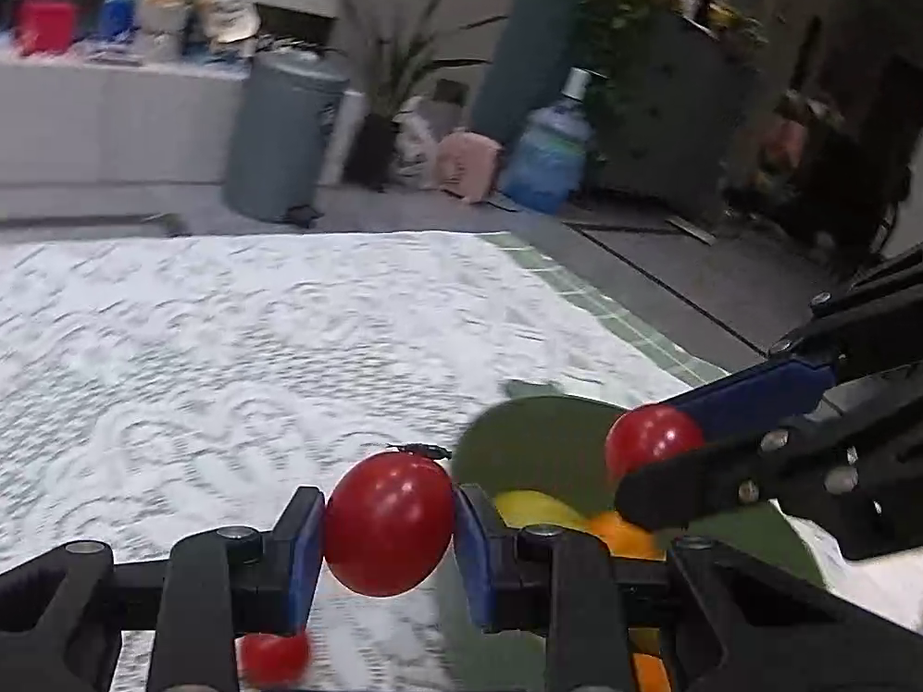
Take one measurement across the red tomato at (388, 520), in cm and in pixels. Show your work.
Physical span ≈ 3.2 cm
Edge pixels: (388, 451), (388, 596)
Span in the image = 596 - 451 = 145 px
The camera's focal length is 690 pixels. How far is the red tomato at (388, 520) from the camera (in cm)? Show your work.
Distance from the camera = focal length × physical span / span in the image = 690 × 3.2 / 145 = 15.2 cm
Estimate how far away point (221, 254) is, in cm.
55.5
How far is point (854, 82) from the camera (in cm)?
413.3
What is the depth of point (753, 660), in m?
0.061
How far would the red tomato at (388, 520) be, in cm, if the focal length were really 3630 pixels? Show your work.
Distance from the camera = focal length × physical span / span in the image = 3630 × 3.2 / 145 = 80.1 cm
